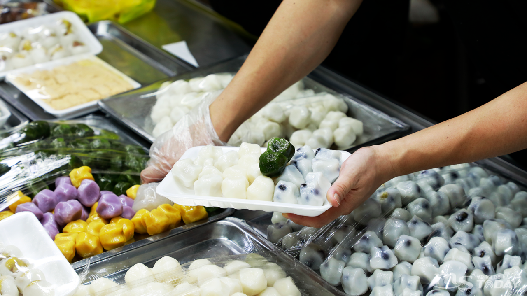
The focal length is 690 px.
Q1. What size is the white plastic tray with food @ [255, 177] along its longest edge (centimeters)?
A1. 19.3

Q2. What length does the stainless steel tray @ [145, 100] have (centimeters)?
A2. 48.5

Q3. Give me the depth of the stainless steel tray @ [145, 100]. Report lengths in centimeters.
A3. 111.9

